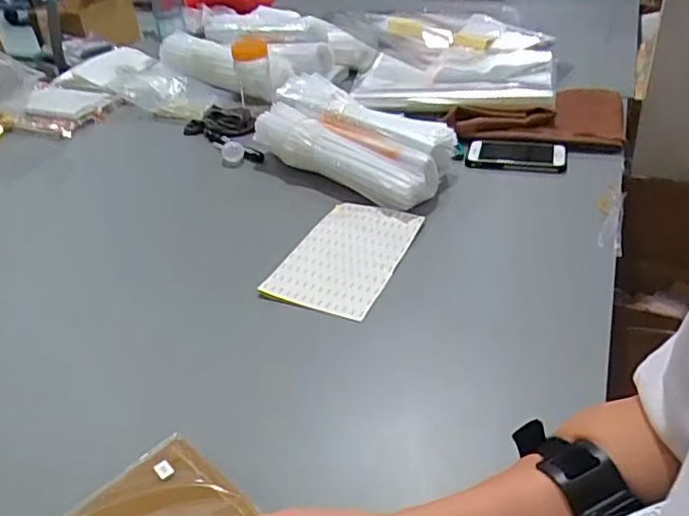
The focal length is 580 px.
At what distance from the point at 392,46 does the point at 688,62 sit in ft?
1.63

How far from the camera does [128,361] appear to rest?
95.9cm

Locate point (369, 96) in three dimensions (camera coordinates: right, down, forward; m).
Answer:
(0.042, -0.272, 0.984)

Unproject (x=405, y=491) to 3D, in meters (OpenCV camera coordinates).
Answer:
(0.104, 0.397, 0.992)

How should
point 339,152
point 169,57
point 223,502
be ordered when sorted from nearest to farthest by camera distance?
point 223,502
point 339,152
point 169,57

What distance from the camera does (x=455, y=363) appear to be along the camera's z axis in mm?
893

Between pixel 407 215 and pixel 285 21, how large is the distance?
21.38 inches

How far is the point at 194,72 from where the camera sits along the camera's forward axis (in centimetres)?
107.7

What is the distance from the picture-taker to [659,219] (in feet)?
3.71

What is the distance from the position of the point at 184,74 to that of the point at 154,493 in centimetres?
80.8

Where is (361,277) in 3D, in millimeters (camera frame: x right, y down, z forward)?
(19, 22, 665)

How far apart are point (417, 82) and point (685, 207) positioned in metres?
0.58

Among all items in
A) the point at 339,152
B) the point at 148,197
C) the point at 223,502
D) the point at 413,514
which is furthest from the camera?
the point at 148,197

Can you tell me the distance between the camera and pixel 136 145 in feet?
3.06

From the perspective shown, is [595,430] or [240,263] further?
[240,263]

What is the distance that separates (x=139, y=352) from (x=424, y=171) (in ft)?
1.81

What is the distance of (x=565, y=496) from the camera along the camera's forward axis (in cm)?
33.7

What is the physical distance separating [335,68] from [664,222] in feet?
2.31

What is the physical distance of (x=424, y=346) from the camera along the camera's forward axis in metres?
0.87

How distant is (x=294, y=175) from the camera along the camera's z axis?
0.83m

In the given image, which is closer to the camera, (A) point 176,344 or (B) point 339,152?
(B) point 339,152

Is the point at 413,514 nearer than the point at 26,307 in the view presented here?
Yes

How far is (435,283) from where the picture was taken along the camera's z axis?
0.79 metres
